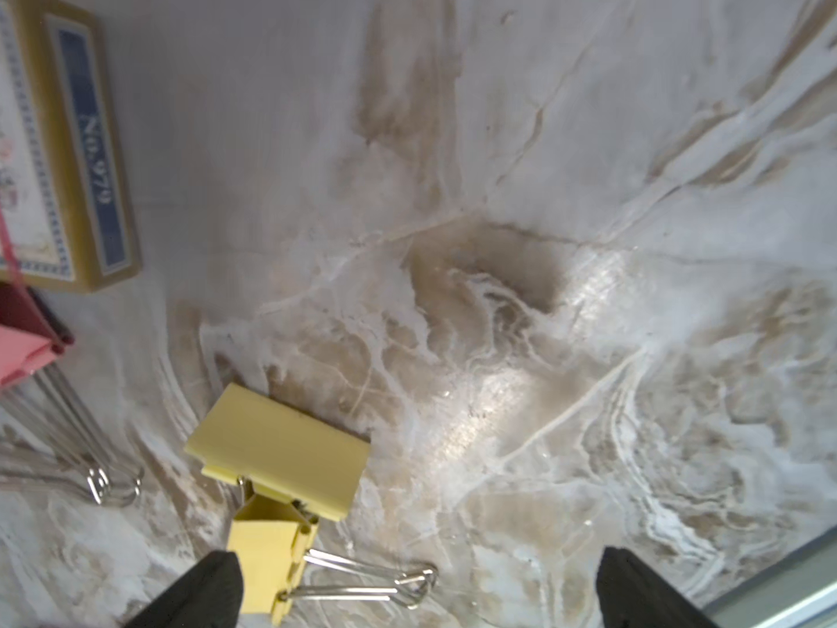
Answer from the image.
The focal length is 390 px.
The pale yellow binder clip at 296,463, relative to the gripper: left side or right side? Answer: left
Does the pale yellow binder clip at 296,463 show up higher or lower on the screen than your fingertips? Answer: higher
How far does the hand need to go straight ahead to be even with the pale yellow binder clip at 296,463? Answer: 1.0 in
